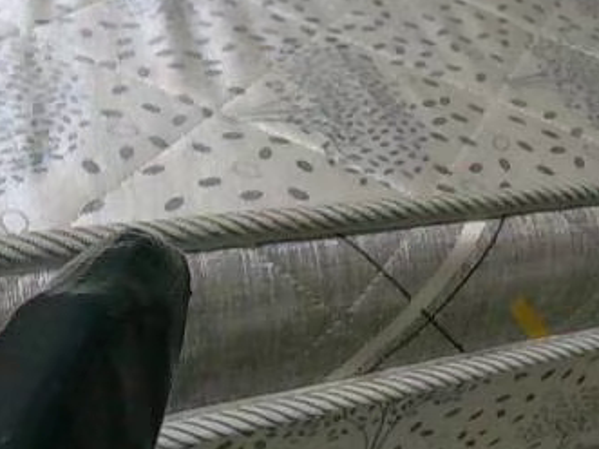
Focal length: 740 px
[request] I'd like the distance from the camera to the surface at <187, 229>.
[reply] 26 cm
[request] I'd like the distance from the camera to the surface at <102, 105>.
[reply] 31 cm
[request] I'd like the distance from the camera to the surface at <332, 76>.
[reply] 36 cm
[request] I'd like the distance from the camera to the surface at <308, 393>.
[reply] 29 cm
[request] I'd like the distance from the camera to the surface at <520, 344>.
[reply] 33 cm
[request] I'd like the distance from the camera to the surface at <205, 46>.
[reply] 36 cm
